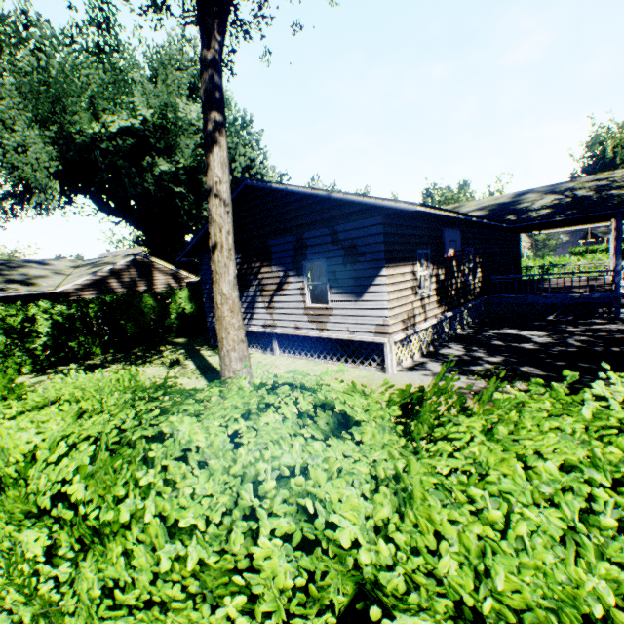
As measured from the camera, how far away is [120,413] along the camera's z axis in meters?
2.57

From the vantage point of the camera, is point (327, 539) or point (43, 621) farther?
point (43, 621)

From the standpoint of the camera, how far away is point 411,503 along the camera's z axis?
133cm

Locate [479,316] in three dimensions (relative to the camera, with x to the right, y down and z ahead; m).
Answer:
(8.45, 0.22, 15.77)

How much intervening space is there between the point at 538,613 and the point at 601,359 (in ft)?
33.6

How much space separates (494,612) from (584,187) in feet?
66.2

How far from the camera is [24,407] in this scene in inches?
139

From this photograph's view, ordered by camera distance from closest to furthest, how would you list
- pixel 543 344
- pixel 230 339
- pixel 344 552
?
pixel 344 552 < pixel 230 339 < pixel 543 344

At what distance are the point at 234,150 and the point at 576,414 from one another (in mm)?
31292

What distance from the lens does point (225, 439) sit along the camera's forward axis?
6.11 feet

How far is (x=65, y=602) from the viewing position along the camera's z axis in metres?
2.18

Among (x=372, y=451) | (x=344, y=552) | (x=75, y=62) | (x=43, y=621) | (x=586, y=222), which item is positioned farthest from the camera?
(x=75, y=62)

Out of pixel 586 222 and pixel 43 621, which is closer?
pixel 43 621

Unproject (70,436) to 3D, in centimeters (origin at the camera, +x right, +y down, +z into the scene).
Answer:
(-181, 93, 234)

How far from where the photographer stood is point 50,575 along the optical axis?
2205 millimetres

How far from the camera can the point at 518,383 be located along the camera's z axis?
759 centimetres

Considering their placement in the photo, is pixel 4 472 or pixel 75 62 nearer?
pixel 4 472

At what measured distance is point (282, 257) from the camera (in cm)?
1134

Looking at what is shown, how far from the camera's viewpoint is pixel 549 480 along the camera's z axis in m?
1.26

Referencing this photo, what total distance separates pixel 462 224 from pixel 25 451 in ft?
46.4

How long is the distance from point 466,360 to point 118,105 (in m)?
27.3

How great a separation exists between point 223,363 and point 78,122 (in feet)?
78.4

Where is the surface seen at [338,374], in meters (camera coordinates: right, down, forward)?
(0.82, 1.91, 9.48)
